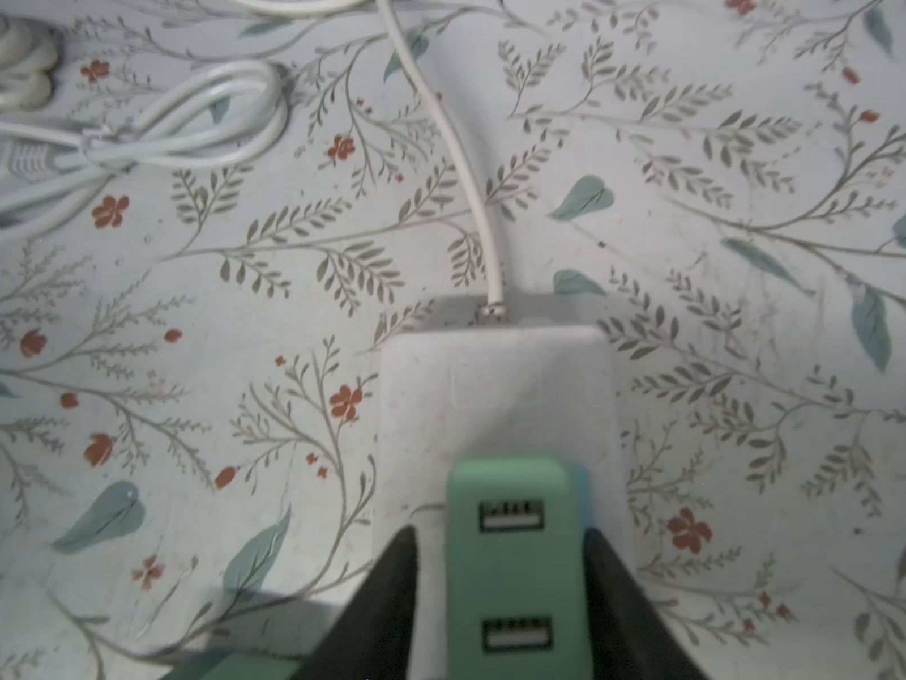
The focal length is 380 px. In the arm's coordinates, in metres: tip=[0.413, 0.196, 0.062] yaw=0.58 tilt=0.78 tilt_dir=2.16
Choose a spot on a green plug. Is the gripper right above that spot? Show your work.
Green plug: pixel (514, 588)
Where the gripper would land: (494, 548)
Error right in the picture ≈ 0.004 m
Error up in the picture ≈ -0.001 m
Picture right, in the arm's axes = (cos(yaw), sin(yaw)) = (cos(0.58), sin(0.58)) = (0.836, 0.548)
Picture up, in the arm's axes = (-sin(yaw), cos(yaw)) = (-0.548, 0.836)
Move = error right × picture right + error up × picture up = 0.004 × (0.836, 0.548) + (-0.001) × (-0.548, 0.836) = (0.004, 0.001) m
Goal = tip + move = (0.413, 0.196) + (0.004, 0.001) = (0.417, 0.197) m
Distance to move = √(0.004² + 0.001²) = 0.004 m
Lined up (within 0.02 m)? 0.004 < 0.02, so yes
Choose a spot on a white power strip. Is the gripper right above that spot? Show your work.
White power strip: pixel (492, 383)
Where the gripper would land: (494, 548)
Error right in the picture ≈ -0.001 m
Error up in the picture ≈ 0.041 m
Picture right, in the arm's axes = (cos(yaw), sin(yaw)) = (cos(0.58), sin(0.58)) = (0.836, 0.548)
Picture up, in the arm's axes = (-sin(yaw), cos(yaw)) = (-0.548, 0.836)
Move = error right × picture right + error up × picture up = -0.001 × (0.836, 0.548) + 0.041 × (-0.548, 0.836) = (-0.023, 0.034) m
Goal = tip + move = (0.413, 0.196) + (-0.023, 0.034) = (0.390, 0.230) m
Distance to move = √((-0.023)² + 0.034²) = 0.041 m
Lined up (within 0.02 m)? 0.041 ≥ 0.02, so no
